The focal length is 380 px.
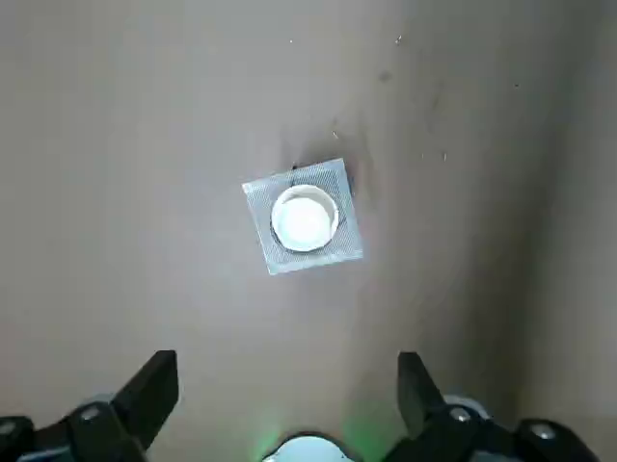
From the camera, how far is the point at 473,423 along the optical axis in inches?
3.57

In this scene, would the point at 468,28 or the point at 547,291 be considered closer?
the point at 468,28

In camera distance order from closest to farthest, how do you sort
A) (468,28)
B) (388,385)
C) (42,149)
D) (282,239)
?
(282,239)
(468,28)
(42,149)
(388,385)

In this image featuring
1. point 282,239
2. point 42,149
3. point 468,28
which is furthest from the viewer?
point 42,149

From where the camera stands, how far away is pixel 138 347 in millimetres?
681

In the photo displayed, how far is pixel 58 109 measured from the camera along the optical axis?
574 millimetres

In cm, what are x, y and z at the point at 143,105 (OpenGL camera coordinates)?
(-25.5, 20.0, -56.7)

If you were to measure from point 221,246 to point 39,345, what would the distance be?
407 mm

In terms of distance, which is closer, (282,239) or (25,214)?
(282,239)

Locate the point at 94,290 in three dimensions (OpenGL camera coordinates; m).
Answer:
(-0.378, -0.095, -0.653)

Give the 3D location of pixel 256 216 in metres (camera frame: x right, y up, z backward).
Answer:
(-0.067, 0.026, -0.472)

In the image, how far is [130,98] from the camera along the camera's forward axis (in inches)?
22.24

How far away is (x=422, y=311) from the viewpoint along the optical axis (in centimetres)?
63.7

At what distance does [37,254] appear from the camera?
0.64 metres

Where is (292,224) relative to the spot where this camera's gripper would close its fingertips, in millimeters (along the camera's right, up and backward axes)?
(-13, 65, -304)

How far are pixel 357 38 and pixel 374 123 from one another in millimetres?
120

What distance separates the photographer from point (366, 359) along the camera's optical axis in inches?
26.26

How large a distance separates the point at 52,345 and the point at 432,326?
692 mm

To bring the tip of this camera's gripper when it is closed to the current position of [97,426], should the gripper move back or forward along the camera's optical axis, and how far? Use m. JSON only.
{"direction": "back", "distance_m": 0.065}

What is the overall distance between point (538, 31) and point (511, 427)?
2.204 ft

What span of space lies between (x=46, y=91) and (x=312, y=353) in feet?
1.98

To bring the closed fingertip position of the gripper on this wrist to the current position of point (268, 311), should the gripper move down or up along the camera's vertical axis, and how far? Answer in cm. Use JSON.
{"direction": "down", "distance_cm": 8.0}

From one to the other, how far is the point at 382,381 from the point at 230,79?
0.57 metres

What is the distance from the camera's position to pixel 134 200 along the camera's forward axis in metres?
0.61

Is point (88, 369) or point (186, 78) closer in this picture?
point (186, 78)

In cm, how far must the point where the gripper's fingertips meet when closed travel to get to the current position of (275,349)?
53.8

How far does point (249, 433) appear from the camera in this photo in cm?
72.3
